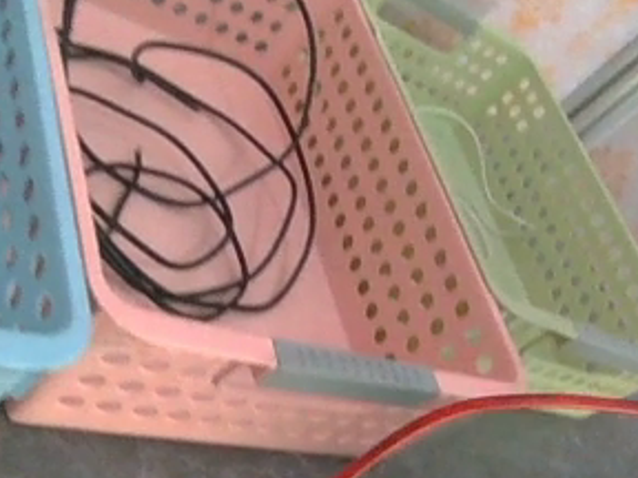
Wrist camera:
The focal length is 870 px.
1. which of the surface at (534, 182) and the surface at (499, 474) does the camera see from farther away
the surface at (534, 182)
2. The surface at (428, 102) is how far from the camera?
~69.3 cm
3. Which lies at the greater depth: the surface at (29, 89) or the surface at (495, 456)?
the surface at (495, 456)
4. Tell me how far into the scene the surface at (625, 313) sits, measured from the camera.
~57.0 cm
